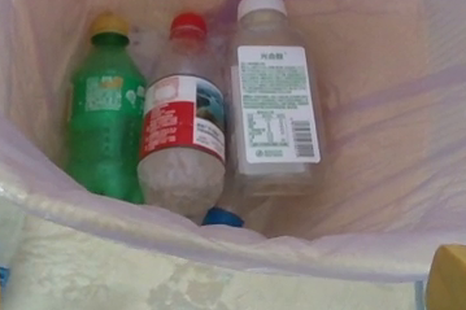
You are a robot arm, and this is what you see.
Consider two statements: the red-capped bottle at pixel (182, 126) is to the right of the white-capped bottle at pixel (274, 107), and the red-capped bottle at pixel (182, 126) is to the left of the white-capped bottle at pixel (274, 107). Which statement holds, the second claim or the first claim?
=> the second claim
If a laser dot intended for the green bottle at pixel (104, 121) fell on the white-capped bottle at pixel (274, 107), would the dot be off to the left or right of where it should be?
=> right
A puck slides from the green bottle at pixel (104, 121) horizontally toward the right border of the image. Will it go over the image's central vertical line?
=> yes
